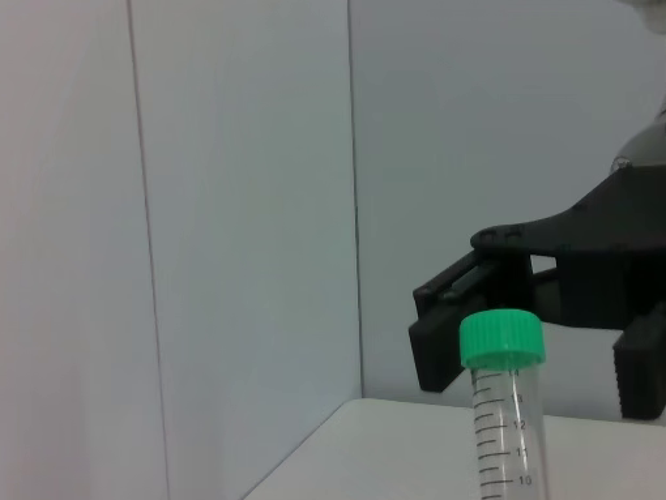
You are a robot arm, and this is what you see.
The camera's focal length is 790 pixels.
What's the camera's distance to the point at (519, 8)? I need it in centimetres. 79.9 centimetres.
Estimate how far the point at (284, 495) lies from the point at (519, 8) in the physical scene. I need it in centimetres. 51.8 centimetres.
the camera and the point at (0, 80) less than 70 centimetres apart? Yes.
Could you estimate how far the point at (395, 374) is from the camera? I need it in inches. 36.1 inches.
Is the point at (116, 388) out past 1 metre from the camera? No.
